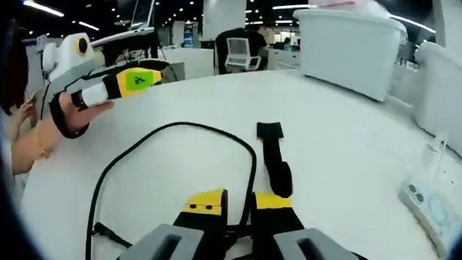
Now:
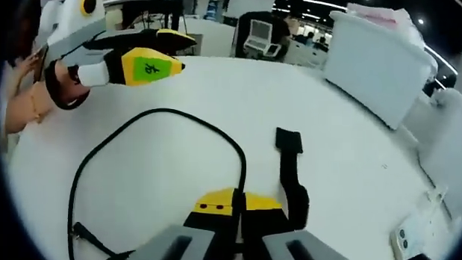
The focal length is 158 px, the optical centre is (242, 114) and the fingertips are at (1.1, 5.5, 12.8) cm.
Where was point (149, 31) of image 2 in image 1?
[132, 62]
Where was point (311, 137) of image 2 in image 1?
[294, 125]
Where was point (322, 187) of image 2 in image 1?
[312, 165]
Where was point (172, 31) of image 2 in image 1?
[151, 58]
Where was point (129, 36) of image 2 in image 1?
[117, 67]
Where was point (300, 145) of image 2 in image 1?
[280, 131]
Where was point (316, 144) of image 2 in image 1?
[299, 129]
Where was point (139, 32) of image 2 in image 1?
[123, 65]
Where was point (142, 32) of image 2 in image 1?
[125, 65]
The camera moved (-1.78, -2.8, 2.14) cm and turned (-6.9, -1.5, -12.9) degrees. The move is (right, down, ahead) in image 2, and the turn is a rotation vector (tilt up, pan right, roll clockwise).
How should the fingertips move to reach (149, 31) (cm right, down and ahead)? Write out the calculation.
In image 1: (132, 62)
Lens distortion: too large to triangulate
Depth by eye ≈ 14.5 cm
Right of the camera ≈ -11.1 cm
Down from the camera ≈ -9.9 cm
Offset = (right, down, depth) - fingertips = (-11.1, -9.9, 14.5) - (1.1, 5.5, 12.8) = (-12.2, -15.4, 1.7) cm
If I closed now, would that point be between the fingertips? no
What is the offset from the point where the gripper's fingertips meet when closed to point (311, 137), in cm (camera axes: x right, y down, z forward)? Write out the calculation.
In image 1: (294, 125)
Lens distortion: too large to triangulate
Depth by eye ≈ 21.7 cm
Right of the camera ≈ 10.2 cm
Down from the camera ≈ 3.4 cm
Offset = (right, down, depth) - fingertips = (10.2, 3.4, 21.7) - (1.1, 5.5, 12.8) = (9.1, -2.1, 8.9) cm
If I closed now, would that point be between the fingertips? no
